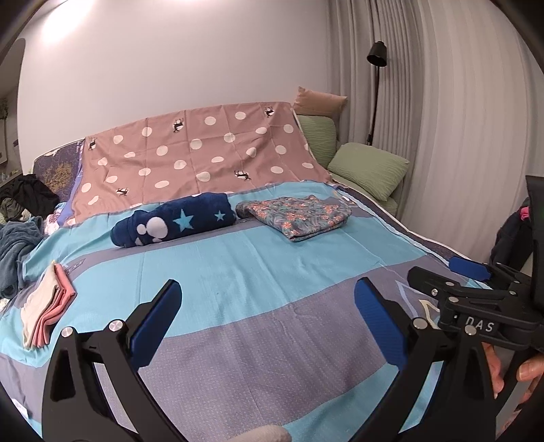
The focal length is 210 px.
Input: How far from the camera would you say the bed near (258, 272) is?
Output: roughly 36.8cm
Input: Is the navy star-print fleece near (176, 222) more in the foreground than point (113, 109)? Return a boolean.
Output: true
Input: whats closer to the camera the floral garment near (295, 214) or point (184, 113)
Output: the floral garment near (295, 214)
